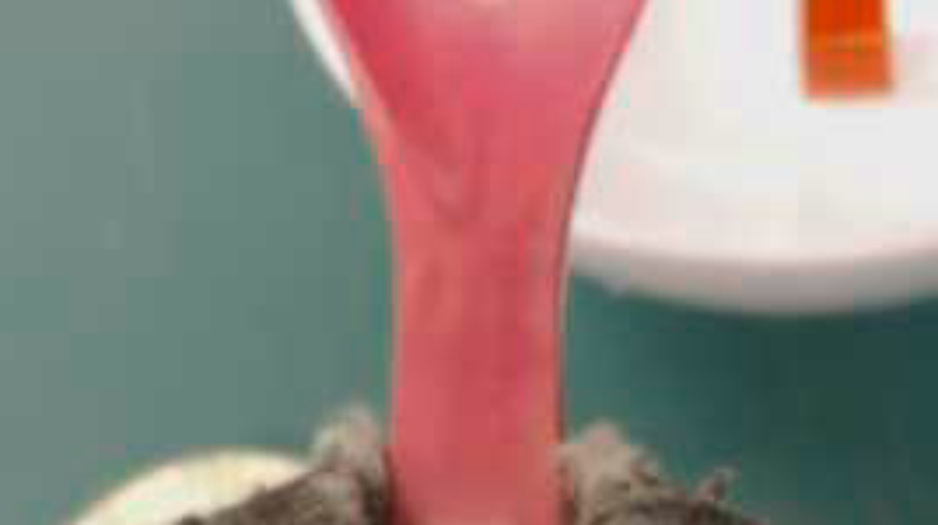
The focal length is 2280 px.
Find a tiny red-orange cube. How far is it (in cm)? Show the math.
Location: (848, 12)
Endpoints: (806, 39), (890, 34)
Apparent span = √((890 - 806)² + (39 - 34)²) = 84 px
Physical span ≈ 1.4 cm
Distance = focal length · physical span / apparent span = 2280 · 1.4 / 84 = 38.0 cm
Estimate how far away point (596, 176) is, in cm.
36.1
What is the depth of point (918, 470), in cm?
35.3
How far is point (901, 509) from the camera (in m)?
0.35
